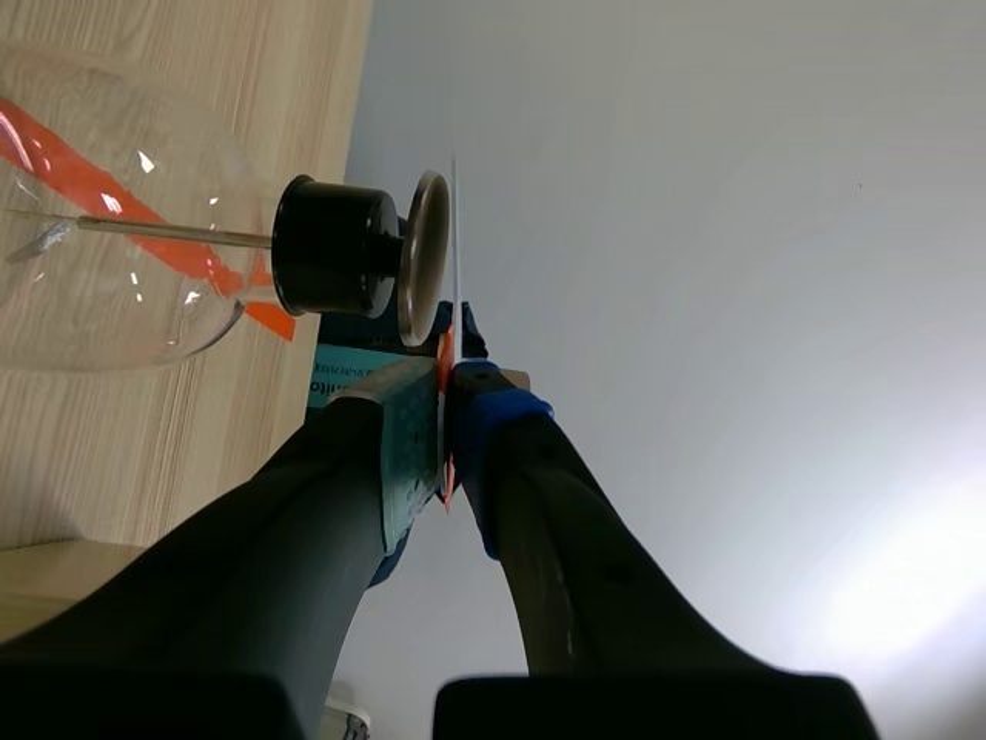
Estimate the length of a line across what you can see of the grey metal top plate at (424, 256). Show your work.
Real size: about 4.6 cm
Edges: (409, 346), (437, 174)
Size in the image = sqrt((437 - 409)^2 + (346 - 174)^2) = 174 px
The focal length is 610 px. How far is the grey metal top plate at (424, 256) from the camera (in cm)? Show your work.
Depth = focal length * real size / size in the image = 610 * 4.6 / 174 = 16.1 cm
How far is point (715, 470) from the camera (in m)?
1.28
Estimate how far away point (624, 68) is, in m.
0.93
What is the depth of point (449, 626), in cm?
166.0
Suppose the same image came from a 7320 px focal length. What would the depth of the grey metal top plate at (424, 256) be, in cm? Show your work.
Depth = focal length * real size / size in the image = 7320 * 4.6 / 174 = 193.5 cm
